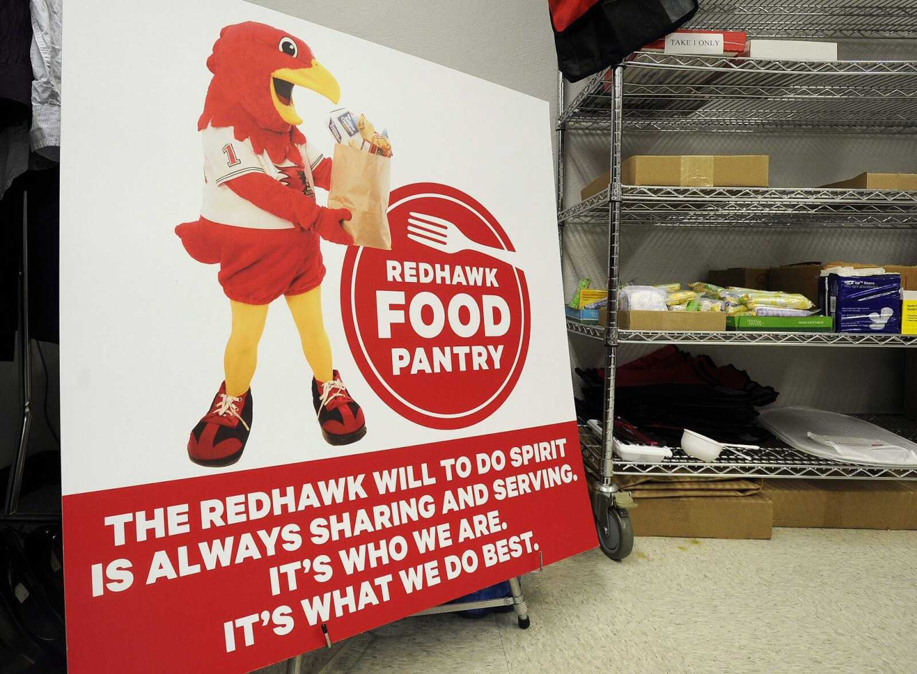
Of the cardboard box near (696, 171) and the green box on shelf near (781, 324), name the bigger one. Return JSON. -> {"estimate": "cardboard box"}
